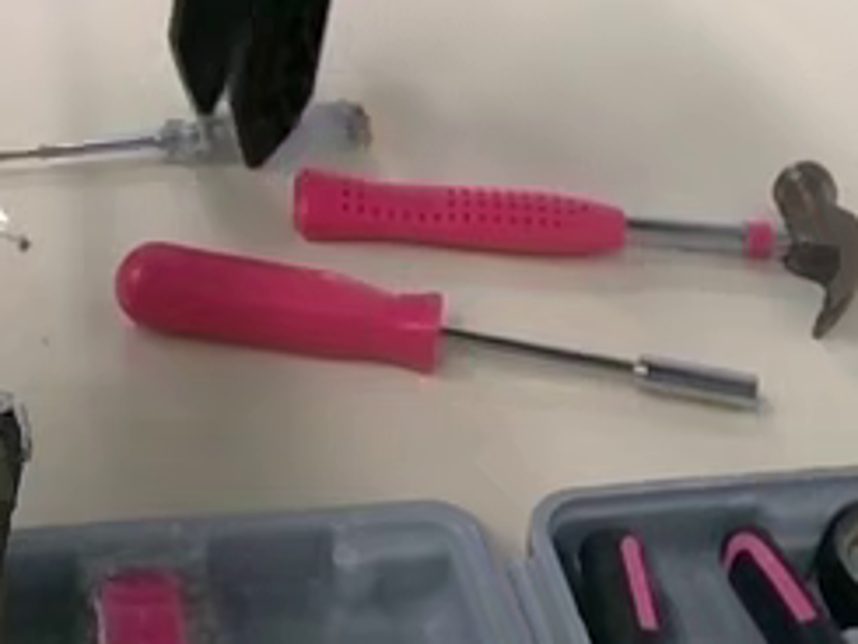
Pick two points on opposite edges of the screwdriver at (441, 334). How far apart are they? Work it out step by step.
Actual span ≈ 17.4 cm
Opposite edges: (116, 280), (759, 387)
Span in the image = √((759 - 116)² + (387 - 280)²) = 652 px
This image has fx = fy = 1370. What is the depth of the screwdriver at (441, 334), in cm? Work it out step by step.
Depth = focal length · actual span / span in the image = 1370 · 17.4 / 652 = 36.6 cm
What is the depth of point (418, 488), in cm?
33.0
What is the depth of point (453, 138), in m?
0.466
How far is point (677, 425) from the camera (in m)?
0.360
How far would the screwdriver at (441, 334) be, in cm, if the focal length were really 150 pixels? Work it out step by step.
Depth = focal length · actual span / span in the image = 150 · 17.4 / 652 = 4.0 cm
